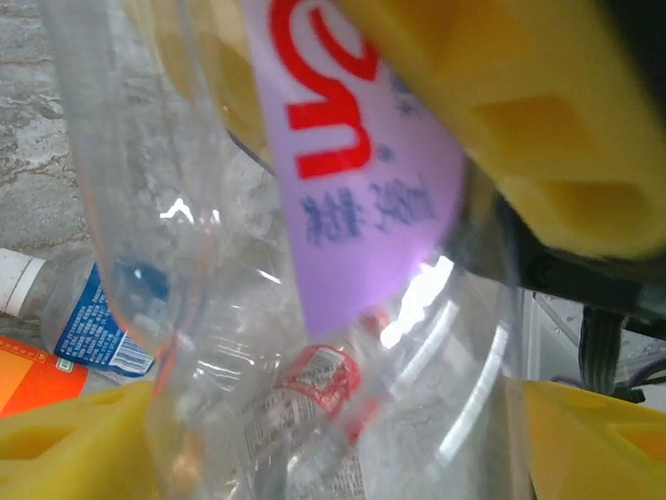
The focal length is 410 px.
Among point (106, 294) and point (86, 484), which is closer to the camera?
point (86, 484)

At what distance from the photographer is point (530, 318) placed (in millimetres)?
637

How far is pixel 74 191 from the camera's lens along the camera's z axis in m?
0.282

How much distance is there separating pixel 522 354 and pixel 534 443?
0.537 meters

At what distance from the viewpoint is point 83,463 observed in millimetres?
64

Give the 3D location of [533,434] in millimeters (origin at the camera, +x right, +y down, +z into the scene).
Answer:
(42, 39, 86)

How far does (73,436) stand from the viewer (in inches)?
2.57

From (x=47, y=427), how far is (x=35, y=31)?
0.372 m

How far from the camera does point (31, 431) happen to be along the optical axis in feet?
0.231

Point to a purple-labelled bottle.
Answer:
(354,188)

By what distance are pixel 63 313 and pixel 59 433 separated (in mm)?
157

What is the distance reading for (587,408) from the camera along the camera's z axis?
74 mm

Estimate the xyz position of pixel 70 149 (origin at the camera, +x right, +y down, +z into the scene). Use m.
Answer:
(-0.193, -0.073, 0.291)

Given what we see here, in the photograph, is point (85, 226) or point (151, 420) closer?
point (151, 420)

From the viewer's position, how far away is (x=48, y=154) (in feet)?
0.925

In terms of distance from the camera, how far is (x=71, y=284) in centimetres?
20.6

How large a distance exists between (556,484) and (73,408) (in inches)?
3.64

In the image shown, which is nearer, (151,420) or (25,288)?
(151,420)
